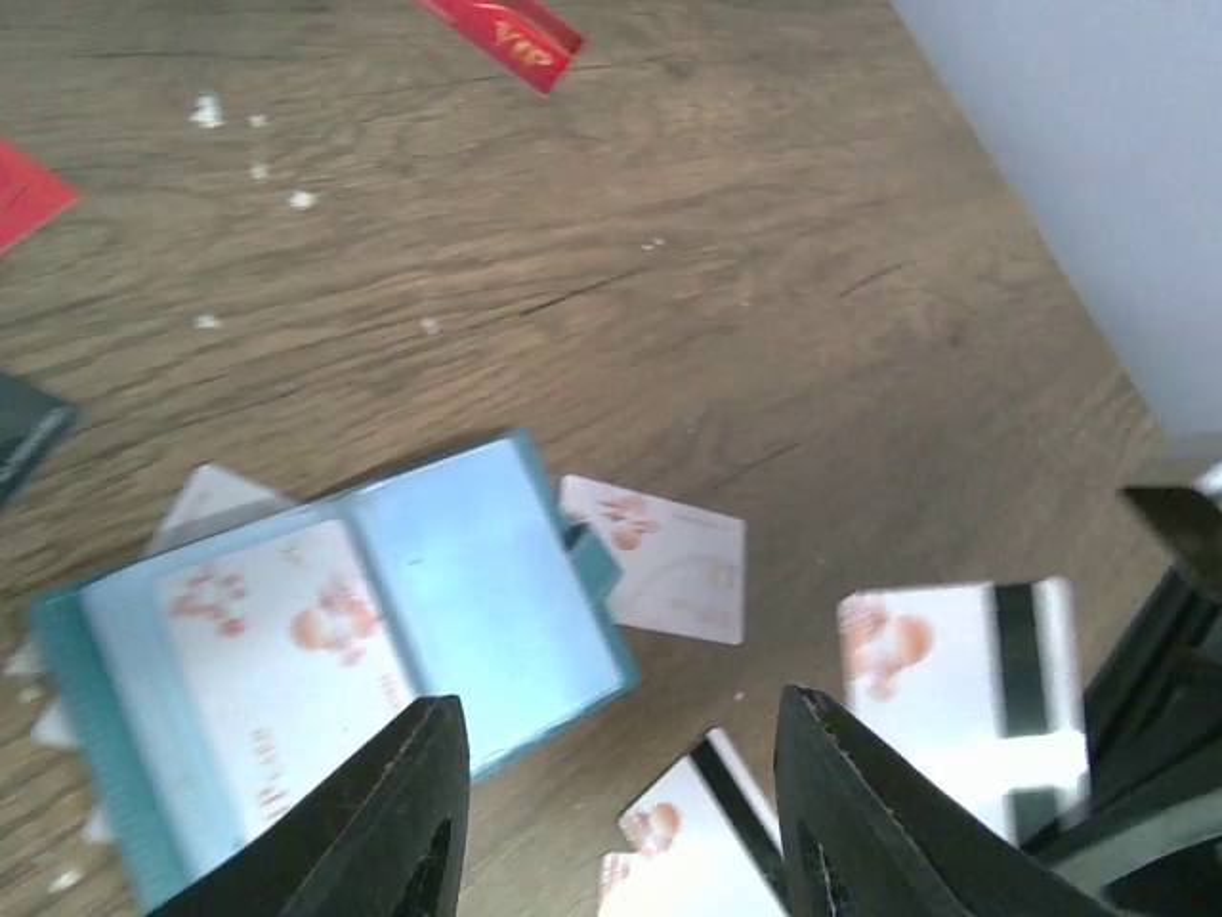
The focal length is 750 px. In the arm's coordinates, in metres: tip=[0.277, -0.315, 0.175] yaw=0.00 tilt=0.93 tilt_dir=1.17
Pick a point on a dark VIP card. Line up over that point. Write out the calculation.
Dark VIP card: pixel (35, 419)
Spot straight below the gripper: (374, 762)
Offset right in the image ≈ -0.110 m
Offset up in the image ≈ 0.093 m
Image right, in the arm's axes = (cos(yaw), sin(yaw)) = (cos(0.00), sin(0.00)) = (1.000, 0.000)
Image up, in the arm's axes = (-sin(yaw), cos(yaw)) = (0.000, 1.000)
Move = offset right * image right + offset up * image up = -0.110 * (1.000, 0.000) + 0.093 * (0.000, 1.000) = (-0.110, 0.093) m
Target = tip + move = (0.277, -0.315) + (-0.110, 0.093) = (0.167, -0.222) m
Length of the move = sqrt((-0.110)^2 + 0.093^2) = 0.144 m
Lined up to begin with (within 0.02 m)? 0.144 >= 0.02, so no
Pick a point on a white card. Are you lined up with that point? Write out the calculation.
White card: pixel (680, 554)
Spot straight below the gripper: (374, 762)
Offset right in the image ≈ 0.112 m
Offset up in the image ≈ 0.080 m
Image right, in the arm's axes = (cos(yaw), sin(yaw)) = (cos(0.00), sin(0.00)) = (1.000, 0.000)
Image up, in the arm's axes = (-sin(yaw), cos(yaw)) = (0.000, 1.000)
Move = offset right * image right + offset up * image up = 0.112 * (1.000, 0.000) + 0.080 * (0.000, 1.000) = (0.112, 0.080) m
Target = tip + move = (0.277, -0.315) + (0.112, 0.080) = (0.389, -0.235) m
Length of the move = sqrt(0.112^2 + 0.080^2) = 0.138 m
Lined up (within 0.02 m)? 0.138 >= 0.02, so no
